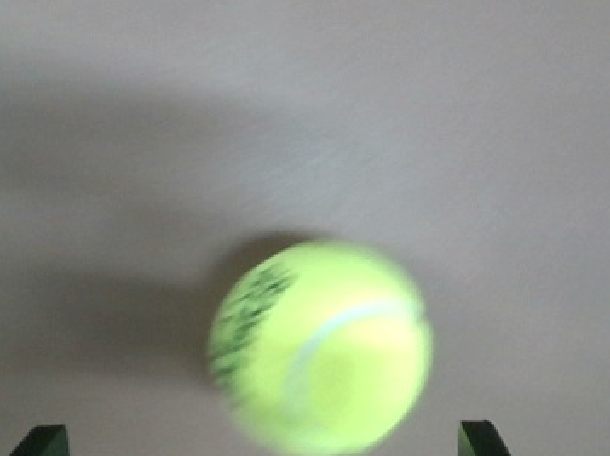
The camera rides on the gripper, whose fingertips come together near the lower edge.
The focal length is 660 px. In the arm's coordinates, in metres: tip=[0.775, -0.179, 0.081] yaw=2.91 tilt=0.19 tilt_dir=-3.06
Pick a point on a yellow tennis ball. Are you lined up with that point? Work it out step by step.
Yellow tennis ball: pixel (322, 347)
Going straight down, the gripper lands at: (256, 406)
Offset right in the image ≈ 0.019 m
Offset up in the image ≈ 0.017 m
Image right, in the arm's axes = (cos(yaw), sin(yaw)) = (cos(2.91), sin(2.91)) = (-0.973, 0.230)
Image up, in the arm's axes = (-sin(yaw), cos(yaw)) = (-0.230, -0.973)
Move = offset right * image right + offset up * image up = 0.019 * (-0.973, 0.230) + 0.017 * (-0.230, -0.973) = (-0.022, -0.012) m
Target = tip + move = (0.775, -0.179) + (-0.022, -0.012) = (0.753, -0.191) m
Distance to move = sqrt((-0.022)^2 + (-0.012)^2) = 0.025 m
Lined up (within 0.02 m)? 0.025 >= 0.02, so no
